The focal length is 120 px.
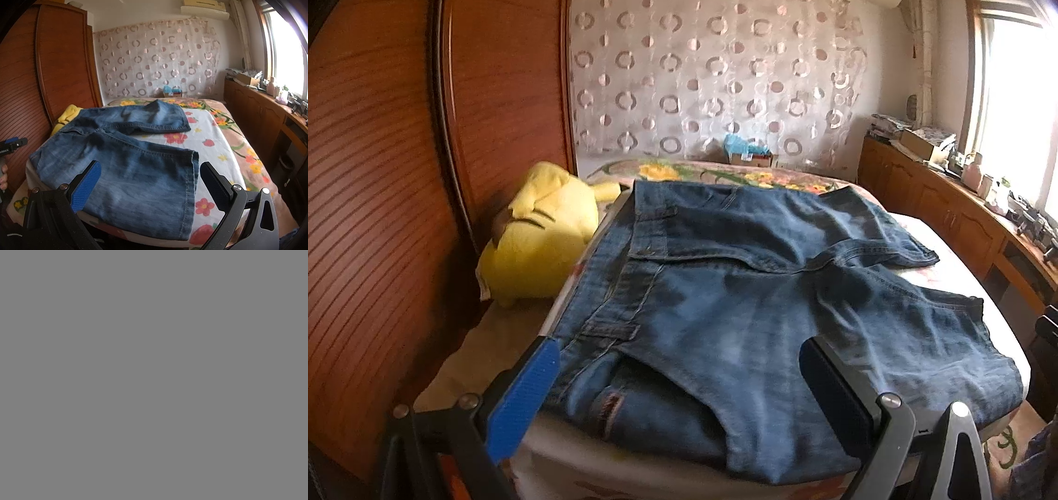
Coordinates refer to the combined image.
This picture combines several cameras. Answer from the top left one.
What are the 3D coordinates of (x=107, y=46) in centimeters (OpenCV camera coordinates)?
(-83.8, -156.7, 176.7)

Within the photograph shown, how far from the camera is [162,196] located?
180 mm

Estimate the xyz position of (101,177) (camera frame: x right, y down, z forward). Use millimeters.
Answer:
(-107, 108, 226)

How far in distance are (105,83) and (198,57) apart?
1.855 meters

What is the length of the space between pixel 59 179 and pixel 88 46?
59.43 inches

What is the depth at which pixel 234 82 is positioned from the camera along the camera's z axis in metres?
1.449

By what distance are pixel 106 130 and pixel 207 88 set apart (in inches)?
81.73

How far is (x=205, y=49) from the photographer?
1.556 meters

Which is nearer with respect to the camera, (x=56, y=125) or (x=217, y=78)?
(x=56, y=125)

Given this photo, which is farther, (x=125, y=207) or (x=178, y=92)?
(x=178, y=92)

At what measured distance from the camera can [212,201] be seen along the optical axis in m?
0.160

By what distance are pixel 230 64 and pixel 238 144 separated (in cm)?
184.7

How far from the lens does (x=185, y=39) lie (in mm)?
1555

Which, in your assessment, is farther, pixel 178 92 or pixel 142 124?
pixel 178 92

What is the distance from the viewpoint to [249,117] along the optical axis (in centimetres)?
116.1

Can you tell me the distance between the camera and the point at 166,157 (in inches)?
10.19

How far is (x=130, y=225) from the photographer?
124mm
